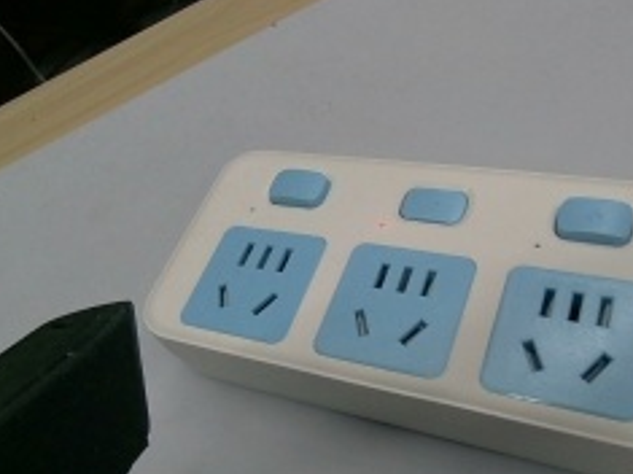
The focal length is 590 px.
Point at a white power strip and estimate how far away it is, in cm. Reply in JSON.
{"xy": [486, 308], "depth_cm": 14.0}
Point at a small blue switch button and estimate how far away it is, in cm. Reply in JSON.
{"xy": [593, 219], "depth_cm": 14.2}
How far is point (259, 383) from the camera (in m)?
0.169
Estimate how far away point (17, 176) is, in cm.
26.8
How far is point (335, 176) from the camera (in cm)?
17.5
